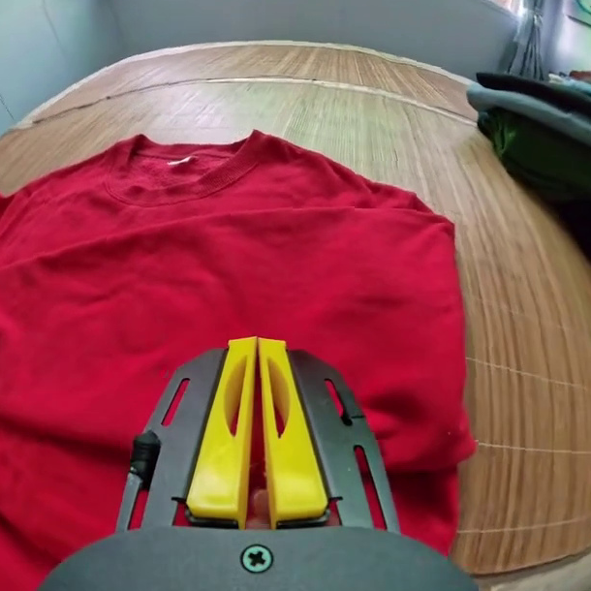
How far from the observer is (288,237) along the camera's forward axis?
220 millimetres

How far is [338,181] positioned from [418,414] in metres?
0.231

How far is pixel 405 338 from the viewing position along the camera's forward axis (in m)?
0.160

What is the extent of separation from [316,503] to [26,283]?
292mm

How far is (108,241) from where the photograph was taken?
0.200 metres

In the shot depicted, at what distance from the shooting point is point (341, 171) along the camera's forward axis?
0.918 feet

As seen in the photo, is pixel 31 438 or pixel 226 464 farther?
pixel 31 438

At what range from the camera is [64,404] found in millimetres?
132

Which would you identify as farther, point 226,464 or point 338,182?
point 338,182

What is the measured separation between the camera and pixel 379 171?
0.318 m

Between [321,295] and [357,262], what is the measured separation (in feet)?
0.129

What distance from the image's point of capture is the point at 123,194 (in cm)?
25.5

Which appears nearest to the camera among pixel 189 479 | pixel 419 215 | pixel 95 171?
pixel 189 479

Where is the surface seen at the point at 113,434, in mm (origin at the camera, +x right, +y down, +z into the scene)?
(-113, 82, 127)

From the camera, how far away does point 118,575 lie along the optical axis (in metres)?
0.024

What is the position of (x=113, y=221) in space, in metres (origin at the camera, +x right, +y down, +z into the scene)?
(-0.179, -0.084, 0.235)

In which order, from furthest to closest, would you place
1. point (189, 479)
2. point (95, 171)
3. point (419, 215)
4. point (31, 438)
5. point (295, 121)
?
point (295, 121) → point (95, 171) → point (419, 215) → point (31, 438) → point (189, 479)

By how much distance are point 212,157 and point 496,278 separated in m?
0.335

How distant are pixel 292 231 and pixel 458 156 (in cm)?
35.9

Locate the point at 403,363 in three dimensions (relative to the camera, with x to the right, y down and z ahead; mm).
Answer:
(64, 37, 150)

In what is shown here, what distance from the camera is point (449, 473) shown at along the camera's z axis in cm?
12.5

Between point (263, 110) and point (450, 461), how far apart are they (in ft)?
1.647

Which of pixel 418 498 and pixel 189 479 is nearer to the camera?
pixel 189 479
